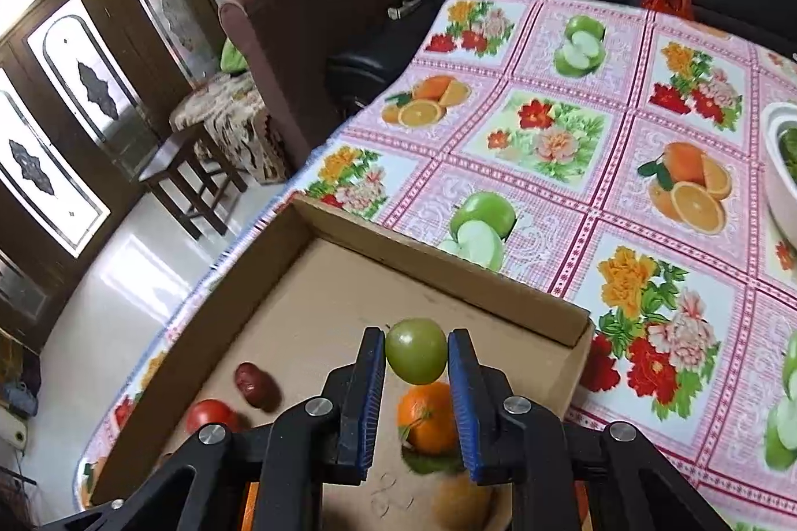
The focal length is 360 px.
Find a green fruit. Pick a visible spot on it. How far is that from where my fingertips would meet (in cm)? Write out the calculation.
Where the fingertips would meet: pixel (415, 345), depth ≈ 12.9 cm
Green fruit: pixel (415, 349), depth ≈ 11.4 cm
Forward = object depth - fingertip depth = 11.4 - 12.9 = -1.5 cm
Right of the fingertips ≈ 0.0 cm
Down from the fingertips ≈ -0.3 cm
Straight-line distance = √(forward² + right² + down²) = √((-1.5)² + 0.0² + (-0.3)²) = 1.5 cm
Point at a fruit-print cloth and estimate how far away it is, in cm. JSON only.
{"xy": [577, 126], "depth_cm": 25.6}
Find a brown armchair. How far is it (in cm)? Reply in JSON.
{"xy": [309, 0], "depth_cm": 97.4}
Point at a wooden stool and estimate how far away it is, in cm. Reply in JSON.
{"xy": [169, 157], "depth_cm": 130.3}
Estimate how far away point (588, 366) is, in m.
0.162
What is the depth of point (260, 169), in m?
1.633
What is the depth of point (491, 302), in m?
0.179
